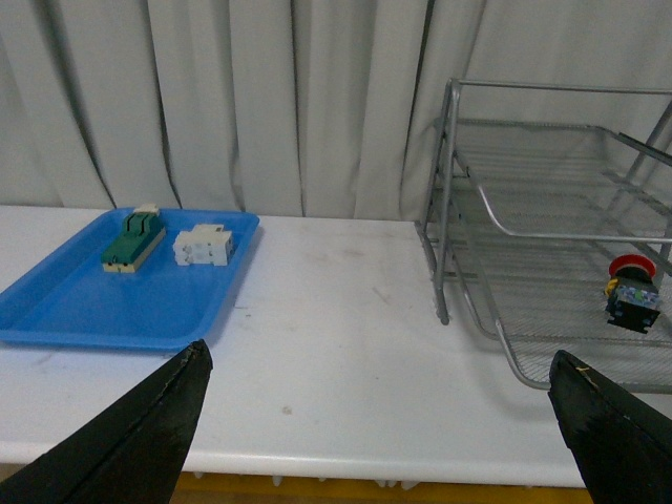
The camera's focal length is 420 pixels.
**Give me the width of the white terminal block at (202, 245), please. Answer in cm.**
Approximately 8 cm.

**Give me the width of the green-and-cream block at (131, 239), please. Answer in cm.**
Approximately 6 cm.

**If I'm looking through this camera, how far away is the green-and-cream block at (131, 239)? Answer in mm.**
I'd say 618 mm.

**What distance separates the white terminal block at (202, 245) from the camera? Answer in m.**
0.60 m.

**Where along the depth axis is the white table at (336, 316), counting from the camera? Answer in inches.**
Close to 21 in.

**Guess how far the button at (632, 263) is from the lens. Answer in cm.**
Looks like 41 cm.

